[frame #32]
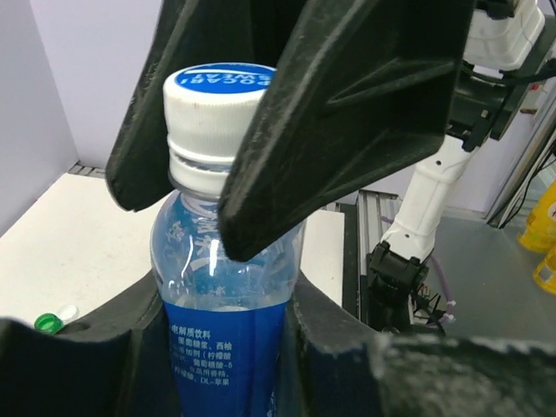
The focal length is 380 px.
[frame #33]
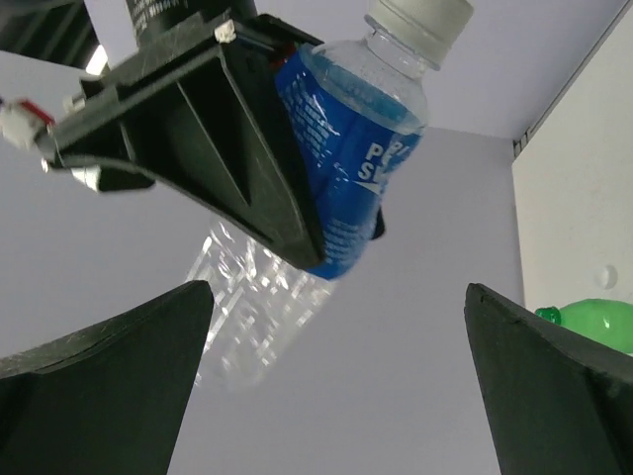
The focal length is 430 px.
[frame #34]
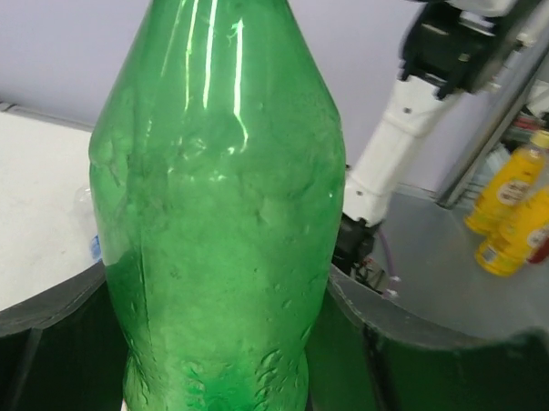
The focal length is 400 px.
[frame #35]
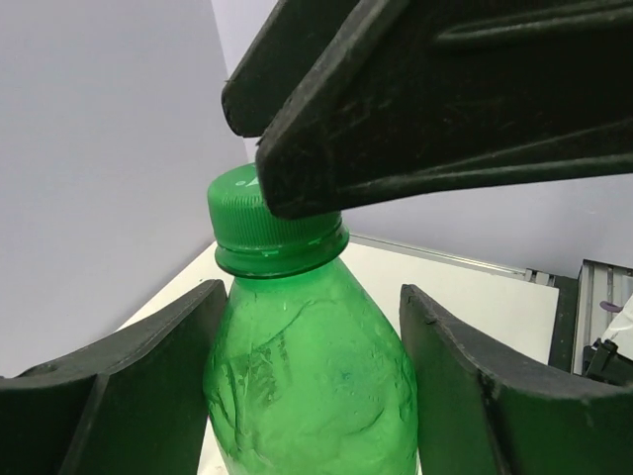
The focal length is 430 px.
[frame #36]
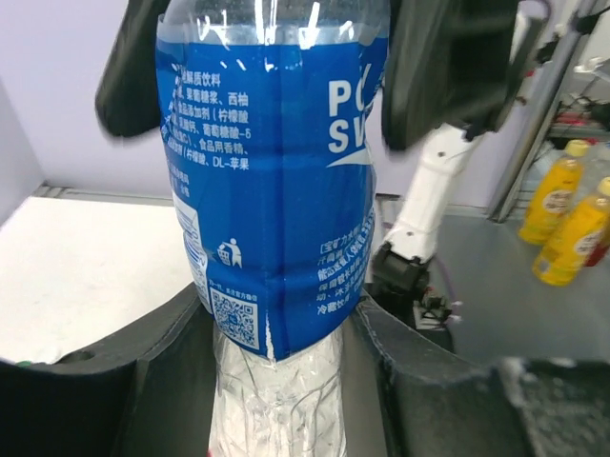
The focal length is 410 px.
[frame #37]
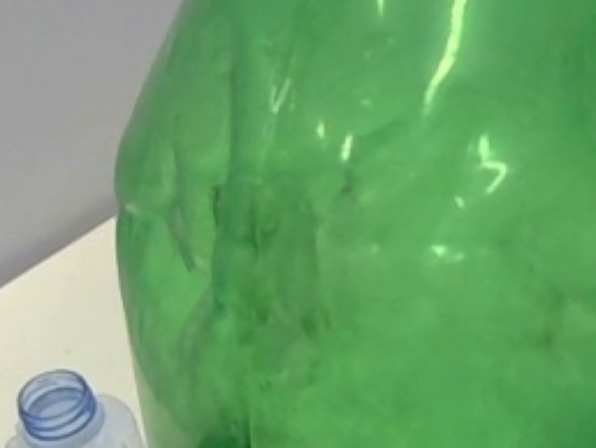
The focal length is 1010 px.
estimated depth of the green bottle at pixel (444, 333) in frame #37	7.2cm.
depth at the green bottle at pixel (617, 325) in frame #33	42.9cm.
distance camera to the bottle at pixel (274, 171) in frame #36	8.0cm.
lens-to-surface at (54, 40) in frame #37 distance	74.5cm.
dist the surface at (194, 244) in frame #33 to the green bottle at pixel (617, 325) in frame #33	65.5cm.
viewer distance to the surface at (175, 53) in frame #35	78.9cm.
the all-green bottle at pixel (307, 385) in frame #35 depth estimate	9.6cm.
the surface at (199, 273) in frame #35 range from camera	89.3cm.
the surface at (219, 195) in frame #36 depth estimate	8.4cm.
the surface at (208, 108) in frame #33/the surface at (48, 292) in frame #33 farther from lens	The surface at (48, 292) in frame #33.
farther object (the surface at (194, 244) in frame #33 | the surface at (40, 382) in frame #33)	The surface at (194, 244) in frame #33.
